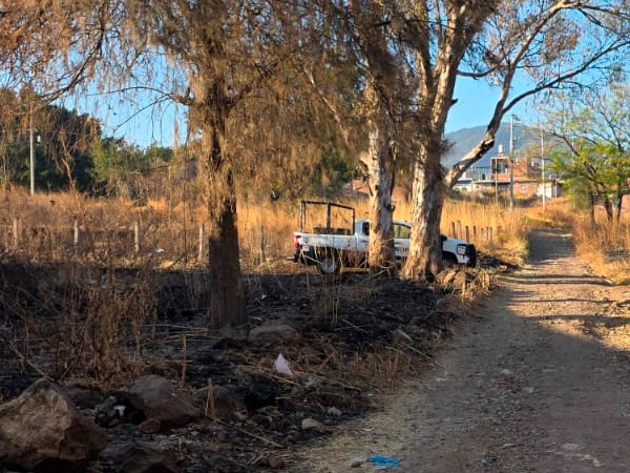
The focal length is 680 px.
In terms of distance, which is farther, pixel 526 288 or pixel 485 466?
pixel 526 288

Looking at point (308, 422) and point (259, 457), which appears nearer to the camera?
point (259, 457)

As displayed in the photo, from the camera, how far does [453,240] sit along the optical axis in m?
21.5

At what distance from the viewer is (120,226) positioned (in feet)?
22.0

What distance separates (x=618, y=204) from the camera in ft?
127

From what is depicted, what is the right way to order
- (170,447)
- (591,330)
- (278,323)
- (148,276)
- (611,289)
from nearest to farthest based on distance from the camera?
1. (170,447)
2. (148,276)
3. (278,323)
4. (591,330)
5. (611,289)

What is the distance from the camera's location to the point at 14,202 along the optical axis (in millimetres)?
15817

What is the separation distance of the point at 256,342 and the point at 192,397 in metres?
2.23

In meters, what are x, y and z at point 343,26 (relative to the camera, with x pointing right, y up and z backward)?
(0.29, 2.08, -6.78)

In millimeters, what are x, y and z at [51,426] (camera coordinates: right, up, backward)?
(-1552, -1119, -4070)

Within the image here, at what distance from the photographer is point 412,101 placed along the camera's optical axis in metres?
7.87

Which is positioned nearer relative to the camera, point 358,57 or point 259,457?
point 259,457

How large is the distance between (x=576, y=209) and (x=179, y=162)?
49374 millimetres

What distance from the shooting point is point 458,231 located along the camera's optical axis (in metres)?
30.7

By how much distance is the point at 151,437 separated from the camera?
491 cm

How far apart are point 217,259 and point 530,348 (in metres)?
4.90

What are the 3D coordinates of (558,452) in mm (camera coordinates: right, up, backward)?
(1799, -1597, -5021)

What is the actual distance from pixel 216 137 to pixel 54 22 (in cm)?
184

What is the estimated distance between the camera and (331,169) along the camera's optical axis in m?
8.29

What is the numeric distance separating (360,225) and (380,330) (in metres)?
11.1

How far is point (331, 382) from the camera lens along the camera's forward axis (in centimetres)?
700

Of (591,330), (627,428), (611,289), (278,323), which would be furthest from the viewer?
(611,289)

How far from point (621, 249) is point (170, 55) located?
25.7 m
